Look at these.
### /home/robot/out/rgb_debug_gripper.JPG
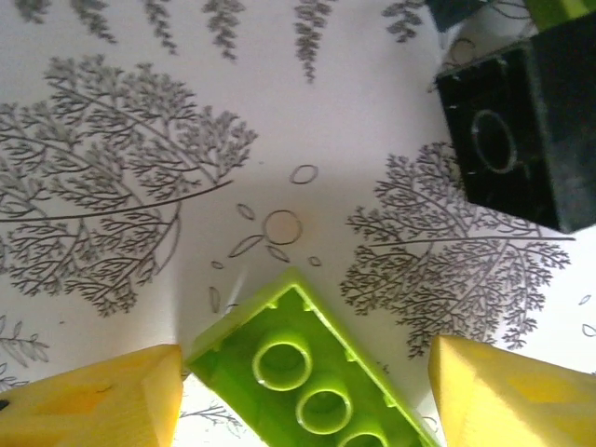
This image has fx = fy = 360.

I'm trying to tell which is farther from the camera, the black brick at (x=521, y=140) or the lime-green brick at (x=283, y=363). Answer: lime-green brick
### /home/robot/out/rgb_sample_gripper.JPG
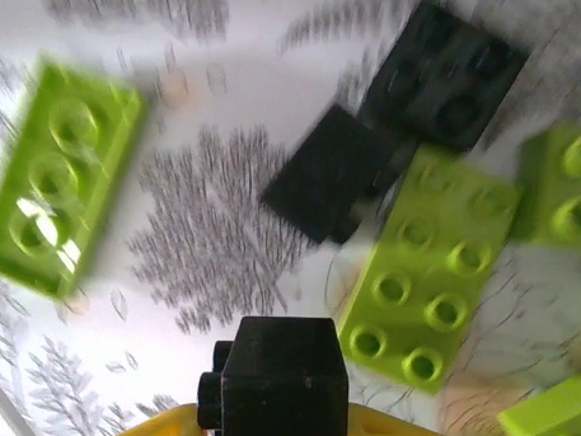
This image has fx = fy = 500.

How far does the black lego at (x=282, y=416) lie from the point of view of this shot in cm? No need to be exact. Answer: 7
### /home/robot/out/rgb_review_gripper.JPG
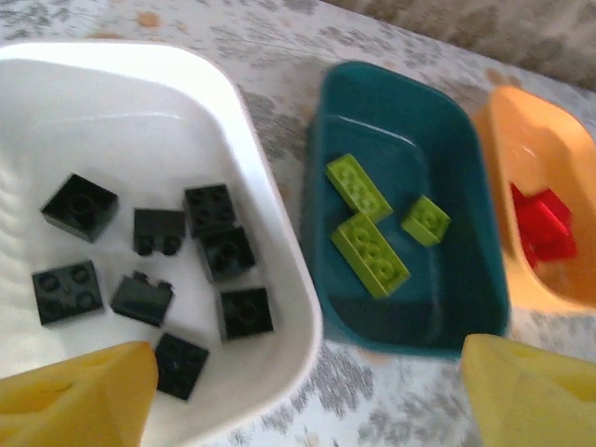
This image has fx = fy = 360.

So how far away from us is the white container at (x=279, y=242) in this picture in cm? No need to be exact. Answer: 24
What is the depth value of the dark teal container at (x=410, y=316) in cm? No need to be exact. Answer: 31
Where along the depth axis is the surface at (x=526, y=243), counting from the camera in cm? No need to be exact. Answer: 39
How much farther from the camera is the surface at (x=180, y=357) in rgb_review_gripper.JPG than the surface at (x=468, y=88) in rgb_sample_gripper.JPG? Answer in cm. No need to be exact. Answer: 9
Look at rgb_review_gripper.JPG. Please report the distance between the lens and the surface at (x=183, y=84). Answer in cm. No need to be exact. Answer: 27
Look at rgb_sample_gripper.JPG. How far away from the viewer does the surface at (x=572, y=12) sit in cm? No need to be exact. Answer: 15
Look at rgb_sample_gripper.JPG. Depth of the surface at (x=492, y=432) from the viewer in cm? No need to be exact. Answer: 15
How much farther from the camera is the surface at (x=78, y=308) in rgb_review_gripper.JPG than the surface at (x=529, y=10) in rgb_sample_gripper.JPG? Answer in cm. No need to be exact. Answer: 6
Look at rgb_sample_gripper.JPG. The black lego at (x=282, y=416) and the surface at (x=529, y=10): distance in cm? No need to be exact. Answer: 14
